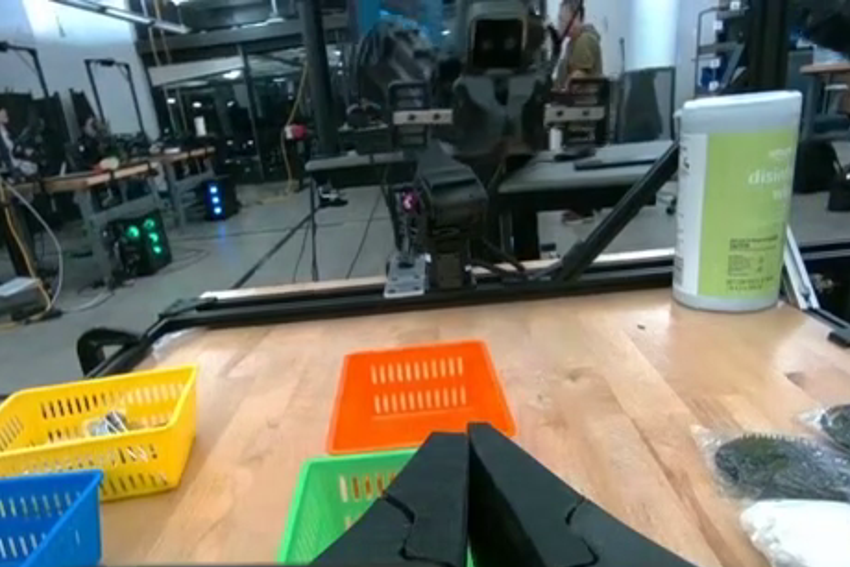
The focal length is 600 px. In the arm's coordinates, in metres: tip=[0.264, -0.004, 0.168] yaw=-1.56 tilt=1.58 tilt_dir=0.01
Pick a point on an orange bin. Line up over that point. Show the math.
Orange bin: pixel (416, 390)
Where the gripper would land: below the image
Offset right in the image ≈ -0.021 m
Offset up in the image ≈ 0.351 m
Image right, in the arm's axes = (cos(yaw), sin(yaw)) = (cos(-1.56), sin(-1.56)) = (0.011, -1.000)
Image up, in the arm's axes = (-sin(yaw), cos(yaw)) = (1.000, 0.011)
Move = offset right × image right + offset up × image up = -0.021 × (0.011, -1.000) + 0.351 × (1.000, 0.011) = (0.351, 0.025) m
Target = tip + move = (0.264, -0.004) + (0.351, 0.025) = (0.615, 0.021) m
Distance to move = √(0.351² + 0.025²) = 0.352 m
Lined up before the move (within 0.02 m)? 0.352 ≥ 0.02, so no
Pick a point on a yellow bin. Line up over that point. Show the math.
Yellow bin: pixel (137, 470)
Where the gripper would land: below the image
Offset right in the image ≈ -0.220 m
Offset up in the image ≈ 0.268 m
Image right, in the arm's axes = (cos(yaw), sin(yaw)) = (cos(-1.56), sin(-1.56)) = (0.011, -1.000)
Image up, in the arm's axes = (-sin(yaw), cos(yaw)) = (1.000, 0.011)
Move = offset right × image right + offset up × image up = -0.220 × (0.011, -1.000) + 0.268 × (1.000, 0.011) = (0.266, 0.223) m
Target = tip + move = (0.264, -0.004) + (0.266, 0.223) = (0.530, 0.219) m
Distance to move = √(0.266² + 0.223²) = 0.347 m
Lined up before the move (within 0.02 m)? 0.347 ≥ 0.02, so no
